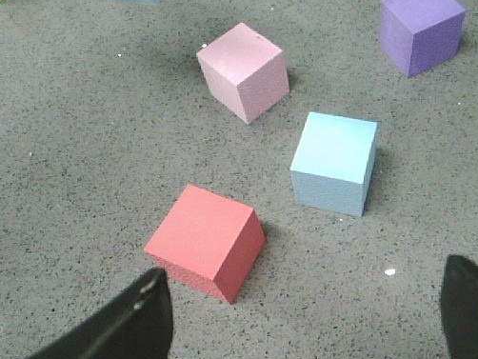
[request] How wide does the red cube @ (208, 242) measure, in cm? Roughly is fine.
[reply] 8 centimeters.
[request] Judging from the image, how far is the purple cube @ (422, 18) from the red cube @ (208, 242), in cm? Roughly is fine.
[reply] 29 centimeters.
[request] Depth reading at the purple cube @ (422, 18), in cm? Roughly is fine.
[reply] 45 centimeters.
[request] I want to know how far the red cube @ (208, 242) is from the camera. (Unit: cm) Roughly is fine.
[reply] 34 centimeters.
